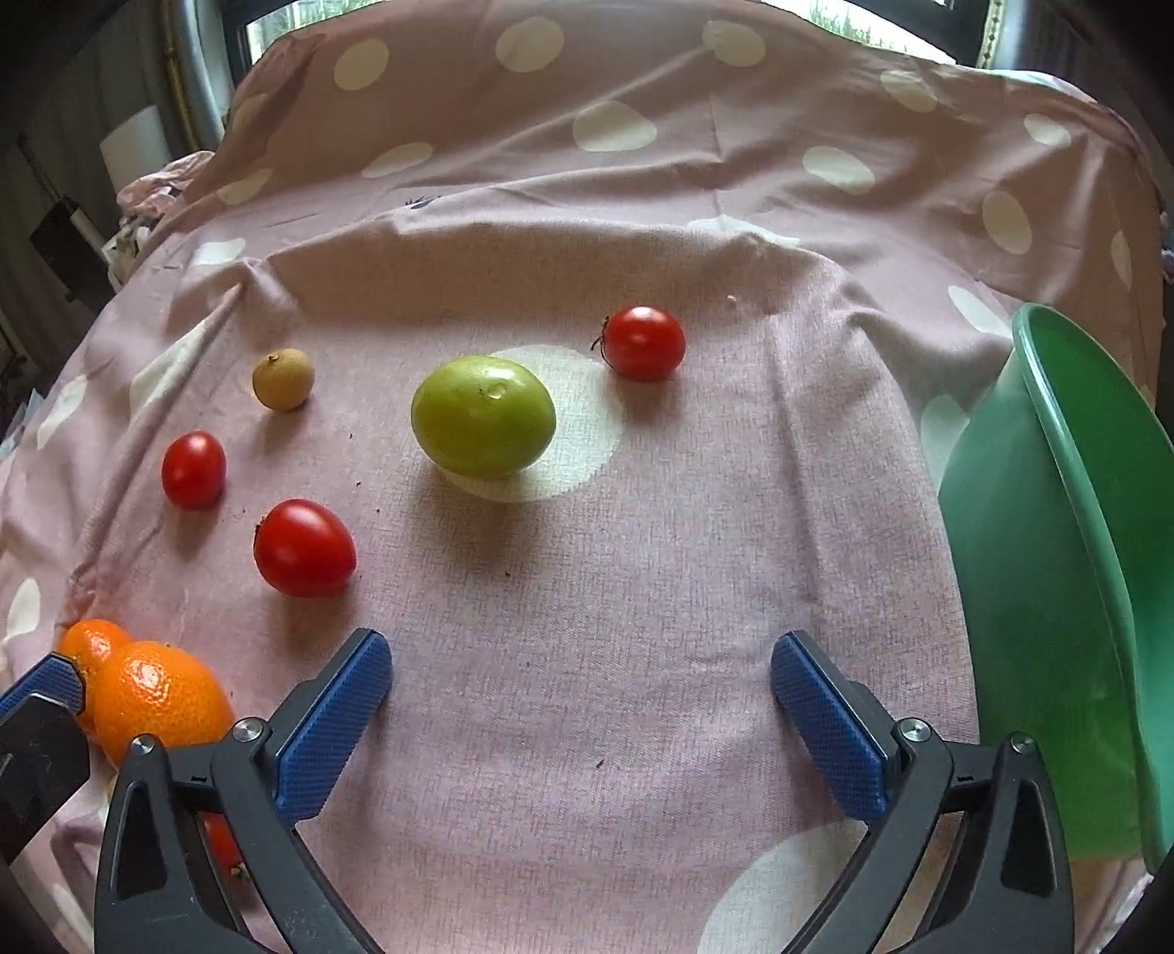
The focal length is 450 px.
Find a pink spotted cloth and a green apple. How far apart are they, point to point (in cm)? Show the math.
Pink spotted cloth: pixel (580, 766), depth ≈ 9.6 cm
Green apple: pixel (483, 415), depth ≈ 11.5 cm
Offset across the image ≈ 9.0 cm
Depth offset = 11.5 − 9.6 = 1.9 cm
Straight-line distance = √(offset across the image² + depth offset²) = √(9.0² + 1.9²) = 9.2 cm
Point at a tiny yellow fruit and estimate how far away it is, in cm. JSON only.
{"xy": [283, 376], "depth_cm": 13.8}
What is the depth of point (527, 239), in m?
0.167
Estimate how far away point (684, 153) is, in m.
0.259
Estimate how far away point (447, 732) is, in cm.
10.0
